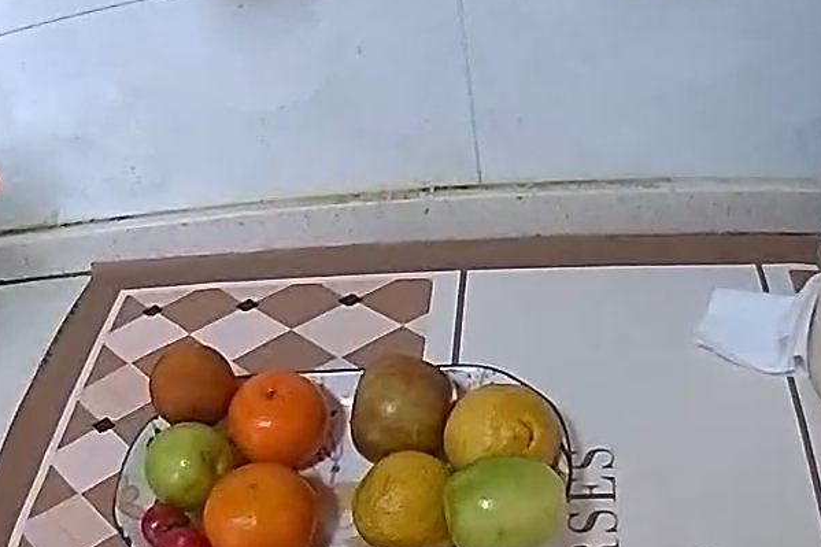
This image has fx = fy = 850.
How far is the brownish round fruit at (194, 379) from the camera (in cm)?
51.6
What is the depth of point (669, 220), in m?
0.65
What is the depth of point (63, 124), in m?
0.59
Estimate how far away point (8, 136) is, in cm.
59.7
